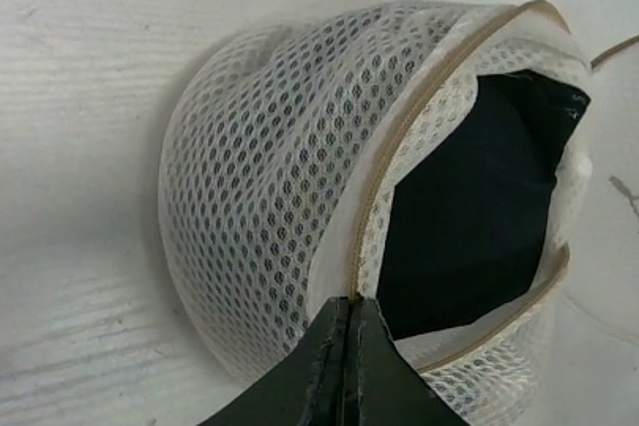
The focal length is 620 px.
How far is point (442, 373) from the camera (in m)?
0.211
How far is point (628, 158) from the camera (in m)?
0.290
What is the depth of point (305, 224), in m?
0.171
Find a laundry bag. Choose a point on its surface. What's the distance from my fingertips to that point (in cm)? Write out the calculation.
Where the fingertips would meet: at (361, 307), depth ≈ 14.8 cm
Laundry bag: at (387, 152), depth ≈ 16.0 cm
Forward = object depth - fingertip depth = 16.0 - 14.8 = 1.2 cm
Right of the fingertips ≈ 0.6 cm
Down from the fingertips ≈ -3.8 cm
Distance = sqrt(forward^2 + right^2 + down^2) = sqrt(1.2^2 + 0.6^2 + (-3.8)^2) = 4.0 cm
